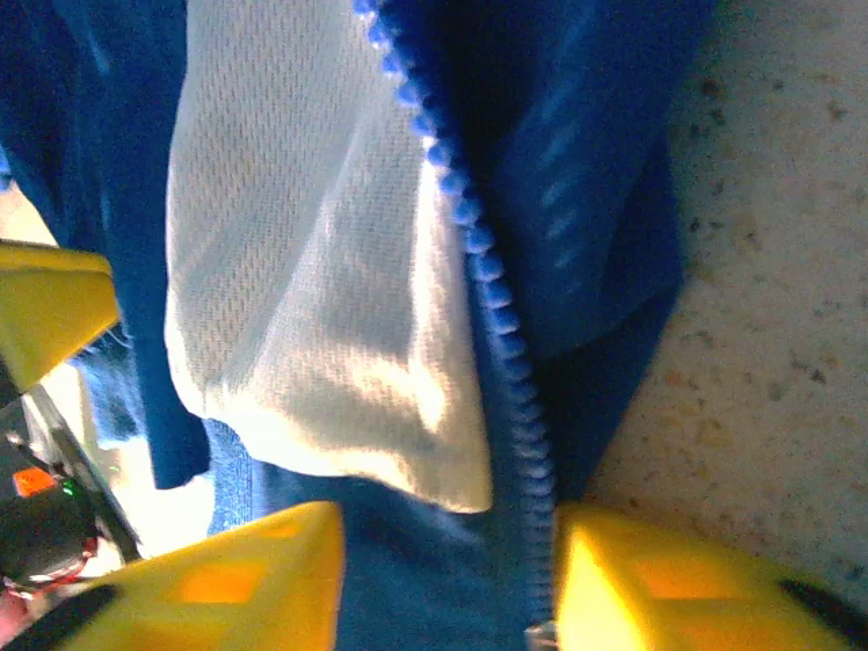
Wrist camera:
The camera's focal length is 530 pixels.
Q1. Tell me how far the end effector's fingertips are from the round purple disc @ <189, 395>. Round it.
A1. not found

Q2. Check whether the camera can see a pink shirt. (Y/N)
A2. N

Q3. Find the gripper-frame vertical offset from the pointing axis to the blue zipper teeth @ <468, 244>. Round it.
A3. up 5 centimetres

